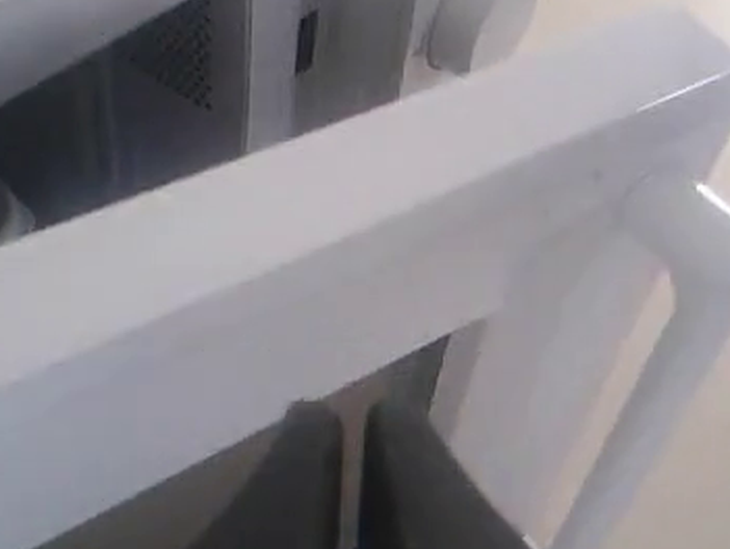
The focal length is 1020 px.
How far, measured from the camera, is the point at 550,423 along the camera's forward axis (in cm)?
31.9

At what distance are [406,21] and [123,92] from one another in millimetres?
106

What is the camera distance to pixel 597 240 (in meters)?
0.249

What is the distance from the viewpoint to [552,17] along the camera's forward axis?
693 millimetres

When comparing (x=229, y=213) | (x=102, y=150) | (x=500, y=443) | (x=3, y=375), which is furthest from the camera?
(x=102, y=150)

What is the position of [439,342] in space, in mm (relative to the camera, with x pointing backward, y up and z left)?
(-259, -17, -19)

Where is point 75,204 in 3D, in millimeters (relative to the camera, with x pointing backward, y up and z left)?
(-401, 27, 113)

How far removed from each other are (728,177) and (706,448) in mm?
192

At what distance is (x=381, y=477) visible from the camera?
0.100 meters

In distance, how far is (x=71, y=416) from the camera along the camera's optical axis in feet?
0.577

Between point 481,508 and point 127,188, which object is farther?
point 127,188

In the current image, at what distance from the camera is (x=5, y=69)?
9.23 inches

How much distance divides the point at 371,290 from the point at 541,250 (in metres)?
0.052

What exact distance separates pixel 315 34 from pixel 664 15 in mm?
134

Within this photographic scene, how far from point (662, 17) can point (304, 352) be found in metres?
0.119

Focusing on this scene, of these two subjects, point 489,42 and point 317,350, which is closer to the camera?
point 317,350

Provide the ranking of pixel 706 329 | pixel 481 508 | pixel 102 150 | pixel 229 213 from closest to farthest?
1. pixel 481 508
2. pixel 229 213
3. pixel 706 329
4. pixel 102 150

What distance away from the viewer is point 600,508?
0.971 feet

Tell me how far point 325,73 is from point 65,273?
196mm

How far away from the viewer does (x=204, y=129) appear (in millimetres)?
350

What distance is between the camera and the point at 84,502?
196 mm

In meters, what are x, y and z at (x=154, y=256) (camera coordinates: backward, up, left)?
(-0.181, 0.003, 0.037)

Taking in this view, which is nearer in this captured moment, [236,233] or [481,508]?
[481,508]
